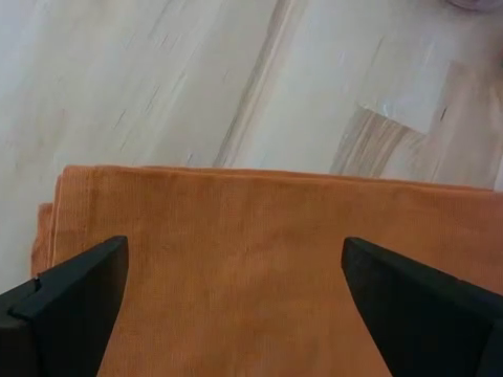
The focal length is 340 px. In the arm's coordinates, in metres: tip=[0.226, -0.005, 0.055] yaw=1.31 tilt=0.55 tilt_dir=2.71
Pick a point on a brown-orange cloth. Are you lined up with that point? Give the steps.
Brown-orange cloth: at (239, 307)
Going straight down, the gripper lands at: (217, 253)
Offset right in the image ≈ 0.010 m
Offset up in the image ≈ -0.025 m
Image right, in the arm's axes = (cos(yaw), sin(yaw)) = (cos(1.31), sin(1.31)) = (0.258, 0.966)
Image up, in the arm's axes = (-sin(yaw), cos(yaw)) = (-0.966, 0.258)
Move = offset right × image right + offset up × image up = 0.010 × (0.258, 0.966) + (-0.025) × (-0.966, 0.258) = (0.027, 0.003) m
Target = tip + move = (0.226, -0.005) + (0.027, 0.003) = (0.253, -0.002) m
Distance to move = √(0.027² + 0.003²) = 0.027 m
Lined up (within 0.02 m)? 0.027 ≥ 0.02, so no
